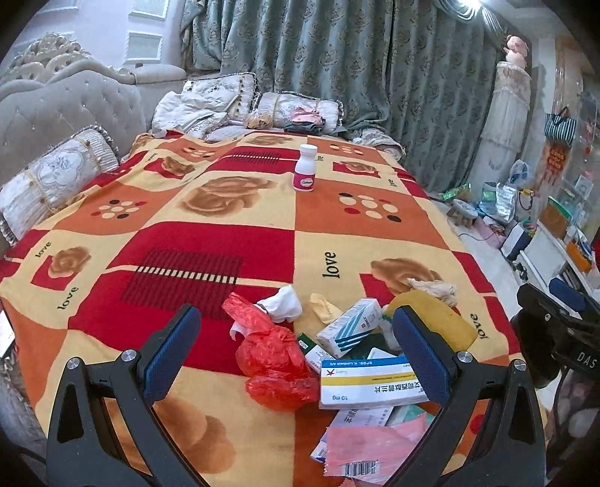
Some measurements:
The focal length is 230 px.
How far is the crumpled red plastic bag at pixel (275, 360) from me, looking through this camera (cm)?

Roughly 17.4 cm from the viewpoint.

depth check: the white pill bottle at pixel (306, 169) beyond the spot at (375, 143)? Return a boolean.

False

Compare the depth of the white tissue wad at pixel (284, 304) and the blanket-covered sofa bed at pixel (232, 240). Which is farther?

My answer is the blanket-covered sofa bed.

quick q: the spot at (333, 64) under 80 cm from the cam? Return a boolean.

False

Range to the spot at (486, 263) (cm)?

Estimated at 127.6 cm.

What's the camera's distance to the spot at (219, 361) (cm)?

The spot at (219, 361) sits about 20.8 cm away.

